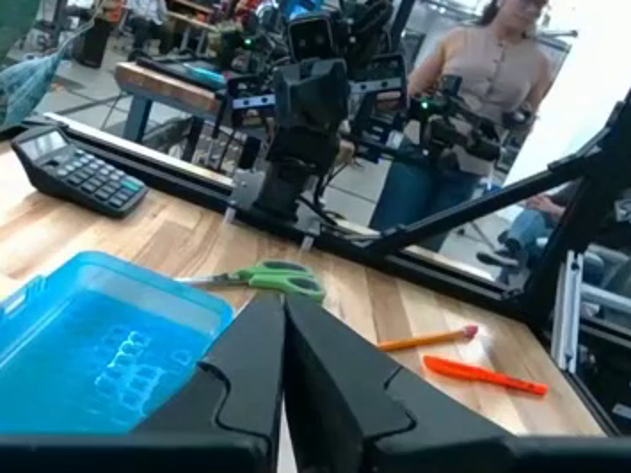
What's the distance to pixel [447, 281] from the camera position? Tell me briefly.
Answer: Along the camera's viewing axis, pixel [447, 281] is 78.6 cm out.
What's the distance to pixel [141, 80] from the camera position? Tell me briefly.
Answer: Along the camera's viewing axis, pixel [141, 80] is 166.2 cm out.
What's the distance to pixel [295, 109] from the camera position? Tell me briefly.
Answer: Along the camera's viewing axis, pixel [295, 109] is 60.2 cm out.
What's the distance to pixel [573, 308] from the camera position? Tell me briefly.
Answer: Along the camera's viewing axis, pixel [573, 308] is 74.5 cm out.
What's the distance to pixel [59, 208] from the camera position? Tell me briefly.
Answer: Along the camera's viewing axis, pixel [59, 208] is 57.4 cm out.
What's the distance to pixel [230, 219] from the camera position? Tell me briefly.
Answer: Along the camera's viewing axis, pixel [230, 219] is 73.5 cm out.
